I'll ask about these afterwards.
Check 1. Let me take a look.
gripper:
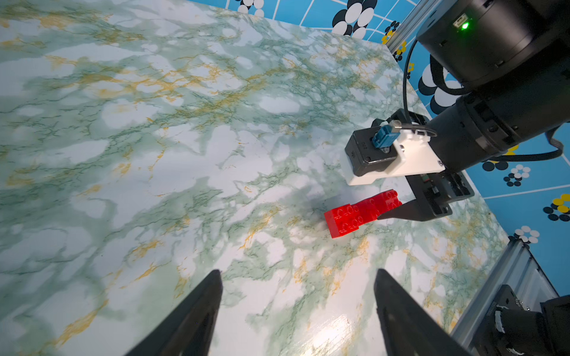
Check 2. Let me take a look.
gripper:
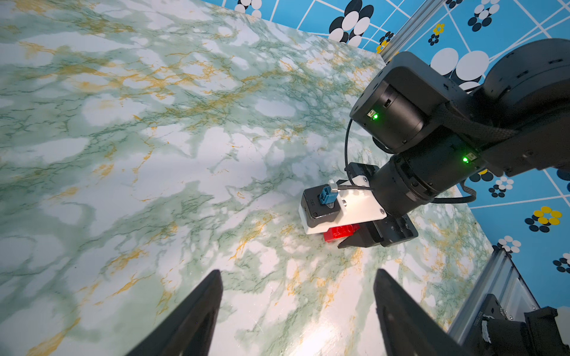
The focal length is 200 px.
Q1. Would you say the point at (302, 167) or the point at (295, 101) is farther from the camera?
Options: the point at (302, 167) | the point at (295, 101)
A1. the point at (295, 101)

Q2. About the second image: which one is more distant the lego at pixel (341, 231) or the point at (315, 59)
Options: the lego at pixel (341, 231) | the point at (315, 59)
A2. the point at (315, 59)

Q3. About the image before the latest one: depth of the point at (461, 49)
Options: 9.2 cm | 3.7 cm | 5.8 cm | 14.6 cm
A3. 14.6 cm

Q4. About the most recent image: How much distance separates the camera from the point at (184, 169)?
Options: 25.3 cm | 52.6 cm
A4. 25.3 cm

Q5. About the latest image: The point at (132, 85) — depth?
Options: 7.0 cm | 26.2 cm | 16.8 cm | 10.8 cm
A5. 26.2 cm

